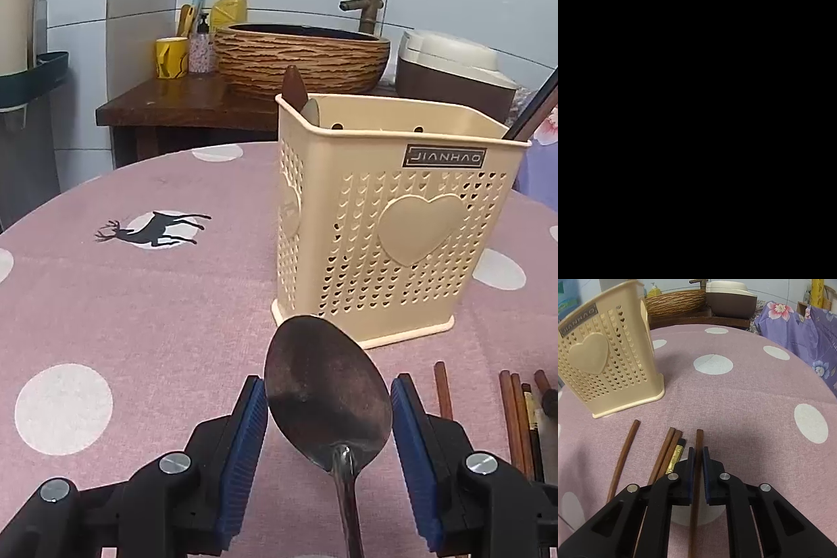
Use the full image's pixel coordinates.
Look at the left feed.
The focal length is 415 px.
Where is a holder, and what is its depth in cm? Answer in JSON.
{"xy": [396, 226], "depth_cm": 21.8}
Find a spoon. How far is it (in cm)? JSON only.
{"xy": [327, 395], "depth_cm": 12.0}
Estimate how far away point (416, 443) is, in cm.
8.8
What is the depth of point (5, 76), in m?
0.472
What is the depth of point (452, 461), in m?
0.080
